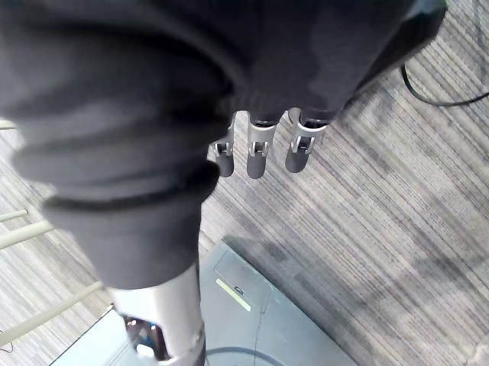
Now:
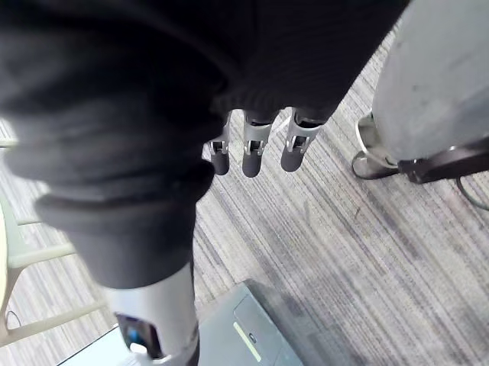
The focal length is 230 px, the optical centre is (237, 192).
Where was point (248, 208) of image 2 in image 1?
hidden
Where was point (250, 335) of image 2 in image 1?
[236, 288]
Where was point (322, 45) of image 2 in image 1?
on the gripper
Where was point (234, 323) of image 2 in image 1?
[217, 280]
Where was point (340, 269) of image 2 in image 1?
[314, 202]
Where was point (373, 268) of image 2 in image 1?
[346, 192]
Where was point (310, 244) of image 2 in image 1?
[280, 183]
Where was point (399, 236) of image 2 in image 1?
[369, 152]
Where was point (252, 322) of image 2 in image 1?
[235, 275]
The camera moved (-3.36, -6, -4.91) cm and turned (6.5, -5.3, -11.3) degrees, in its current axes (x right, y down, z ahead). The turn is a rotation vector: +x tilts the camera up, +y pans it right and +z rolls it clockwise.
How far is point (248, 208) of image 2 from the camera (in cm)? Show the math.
Same point in image 1: hidden, so can't triangulate
Depth: about 58.0 cm
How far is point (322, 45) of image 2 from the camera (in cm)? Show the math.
Same point in image 1: it moves with the camera, so can't triangulate
Depth: about 5.1 cm
